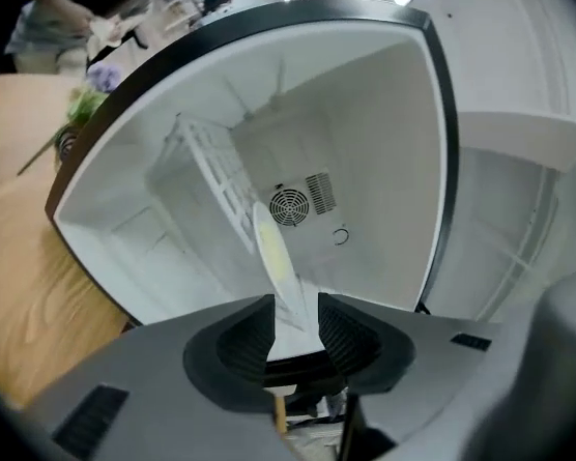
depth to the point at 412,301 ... 20.9 cm
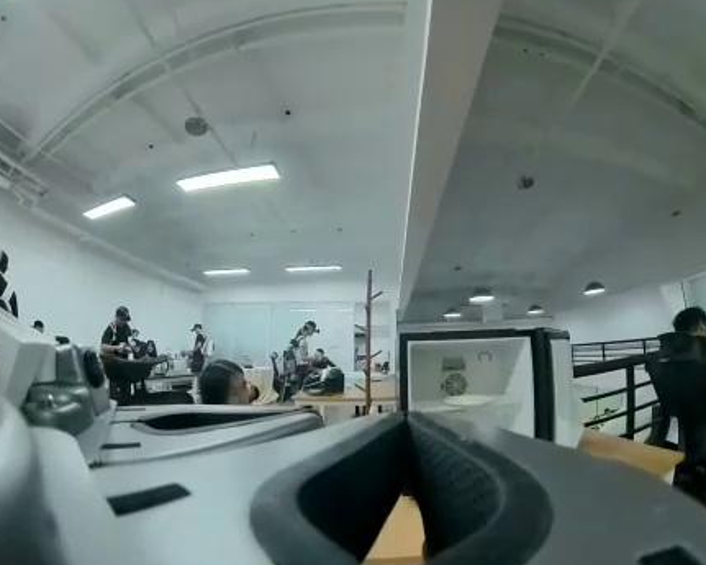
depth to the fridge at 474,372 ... 77.2 cm
